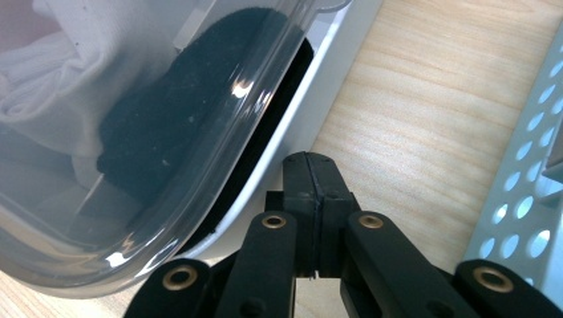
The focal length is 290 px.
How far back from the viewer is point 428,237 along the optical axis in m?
0.136

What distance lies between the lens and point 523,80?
0.152m

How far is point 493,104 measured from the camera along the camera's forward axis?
5.92 inches

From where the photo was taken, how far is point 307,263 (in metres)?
0.080

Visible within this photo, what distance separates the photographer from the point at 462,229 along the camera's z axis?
0.441 ft

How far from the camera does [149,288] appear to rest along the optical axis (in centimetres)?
5.2

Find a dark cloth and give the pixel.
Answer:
[179,126]

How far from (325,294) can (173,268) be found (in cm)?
9.8

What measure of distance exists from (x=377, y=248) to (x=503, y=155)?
0.395 feet

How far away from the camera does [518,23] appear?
0.163 metres

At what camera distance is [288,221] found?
0.231 feet

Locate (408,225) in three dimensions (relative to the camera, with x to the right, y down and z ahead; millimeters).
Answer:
(61, 33, 139)

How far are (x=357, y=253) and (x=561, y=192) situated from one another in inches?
1.96

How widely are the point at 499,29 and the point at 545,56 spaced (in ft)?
0.088

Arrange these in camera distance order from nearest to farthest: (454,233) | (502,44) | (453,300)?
(453,300)
(454,233)
(502,44)

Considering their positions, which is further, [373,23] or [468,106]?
[373,23]

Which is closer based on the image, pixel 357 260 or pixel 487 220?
pixel 357 260

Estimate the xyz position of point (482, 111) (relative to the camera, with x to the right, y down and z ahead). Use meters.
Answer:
(0.106, -0.024, 0.150)
